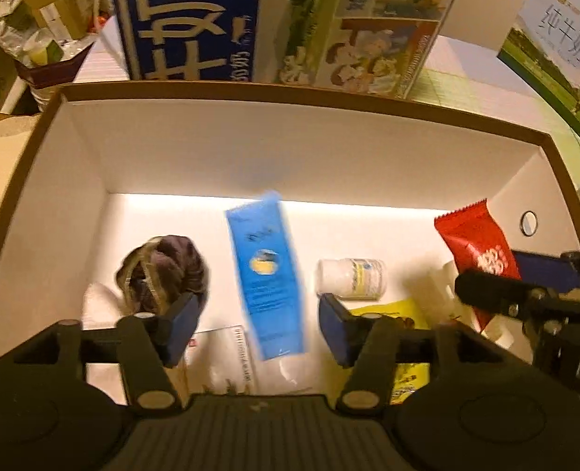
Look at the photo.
Prompt: camera to the blue tube at (265, 277) distance pls
(a) 51.4 in (b) 16.7 in (c) 9.5 in (d) 29.3 in
Response: c

Prompt: Depth of the small white bottle at (354, 277) from the viewer?
(a) 6.3 in (b) 9.1 in
Response: b

Prompt: In the actual world, the small white bottle at (354, 277) is how far from the blue tube at (265, 277)?
(a) 2.4 in (b) 10.7 in (c) 22.5 in (d) 5.1 in
Response: a

Prompt: Estimate the camera's range to the spot at (528, 173).
(a) 3.8 in (b) 2.4 in (c) 9.0 in (d) 5.8 in
Response: c

Prompt: What's the depth to the spot at (359, 371)?
(a) 1.6 in (b) 2.9 in
Response: b

Prompt: I want to know how far the spot at (528, 173) is from the spot at (329, 282).
(a) 13.4 in (b) 24.8 in (c) 7.2 in
Response: c

Prompt: I want the depth gap: how far behind the spot at (511, 413) is the spot at (160, 287)?
(a) 27.7 in (b) 15.8 in (c) 5.2 in (d) 9.1 in
Response: c

